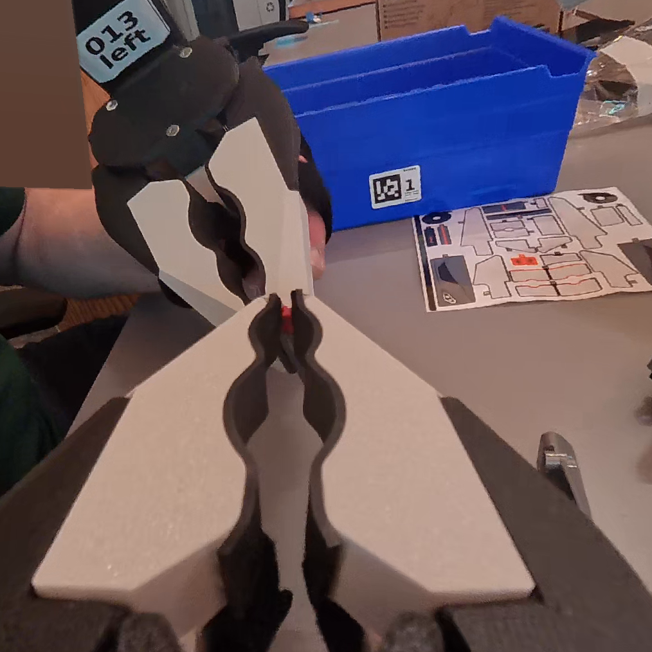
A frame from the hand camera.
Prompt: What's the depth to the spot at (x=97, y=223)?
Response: About 36.4cm

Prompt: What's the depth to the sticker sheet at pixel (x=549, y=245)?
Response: About 38.6cm

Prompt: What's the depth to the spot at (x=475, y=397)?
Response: About 27.9cm

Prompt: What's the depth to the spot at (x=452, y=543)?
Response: About 7.0cm

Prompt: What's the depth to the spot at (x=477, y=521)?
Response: About 7.3cm

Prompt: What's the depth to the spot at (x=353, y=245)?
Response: About 43.3cm

